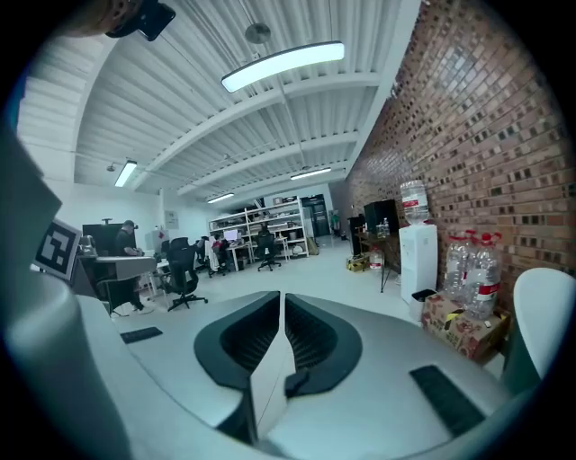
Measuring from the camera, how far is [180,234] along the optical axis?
3706 mm

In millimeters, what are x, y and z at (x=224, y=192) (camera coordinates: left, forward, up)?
(2332, 4945, 1250)

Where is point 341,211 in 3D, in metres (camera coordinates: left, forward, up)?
(-2.267, 5.160, 0.531)

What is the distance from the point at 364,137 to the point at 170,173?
15.048ft

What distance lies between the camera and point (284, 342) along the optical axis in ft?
3.323

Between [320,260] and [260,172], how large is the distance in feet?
10.491

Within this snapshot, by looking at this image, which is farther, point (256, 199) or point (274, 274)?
point (256, 199)

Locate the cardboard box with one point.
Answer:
[463,328]

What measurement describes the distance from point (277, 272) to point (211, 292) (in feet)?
5.097

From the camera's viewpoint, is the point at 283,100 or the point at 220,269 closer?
the point at 283,100

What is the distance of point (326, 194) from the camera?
5.272m

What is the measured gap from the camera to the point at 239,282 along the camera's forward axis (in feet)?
9.290

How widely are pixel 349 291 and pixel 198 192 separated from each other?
532.5 centimetres

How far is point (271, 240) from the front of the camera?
11.394 ft

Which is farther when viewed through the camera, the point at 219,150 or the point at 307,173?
the point at 307,173

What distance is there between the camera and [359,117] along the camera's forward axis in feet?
6.637

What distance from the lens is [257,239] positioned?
3.469 metres

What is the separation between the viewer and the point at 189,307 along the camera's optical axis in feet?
5.442
